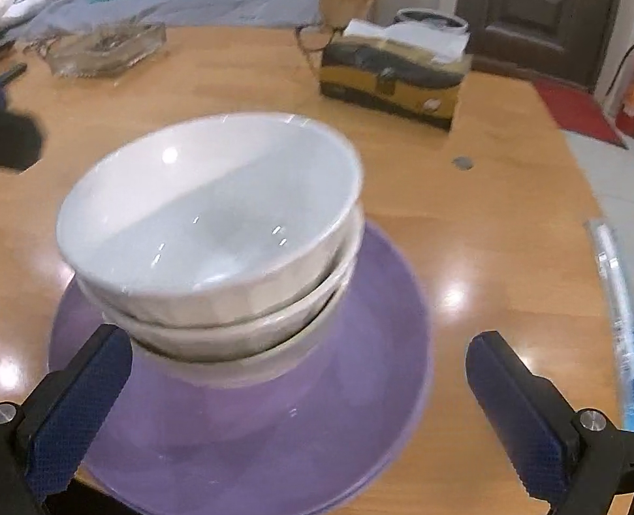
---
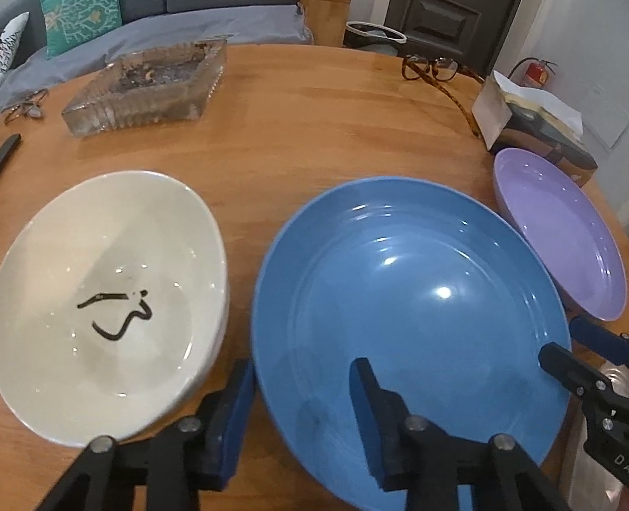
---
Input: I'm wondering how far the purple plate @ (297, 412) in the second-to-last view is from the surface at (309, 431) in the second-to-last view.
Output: about 1.3 centimeters
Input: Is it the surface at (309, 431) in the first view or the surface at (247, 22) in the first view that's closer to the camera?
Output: the surface at (309, 431) in the first view
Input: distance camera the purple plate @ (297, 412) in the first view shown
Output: about 19.5 centimeters
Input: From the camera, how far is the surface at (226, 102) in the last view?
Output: about 27.2 centimeters
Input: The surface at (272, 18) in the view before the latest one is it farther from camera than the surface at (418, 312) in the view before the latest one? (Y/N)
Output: Y
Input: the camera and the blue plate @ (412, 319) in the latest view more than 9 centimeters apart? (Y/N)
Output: Y
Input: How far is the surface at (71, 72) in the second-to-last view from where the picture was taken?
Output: about 48.4 centimeters
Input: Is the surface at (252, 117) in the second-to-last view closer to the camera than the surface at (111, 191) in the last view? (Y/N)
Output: N
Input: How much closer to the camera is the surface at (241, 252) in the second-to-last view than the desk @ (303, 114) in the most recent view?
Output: 8.2 centimeters
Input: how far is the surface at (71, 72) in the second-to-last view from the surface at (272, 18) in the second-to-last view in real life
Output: about 74.1 centimeters
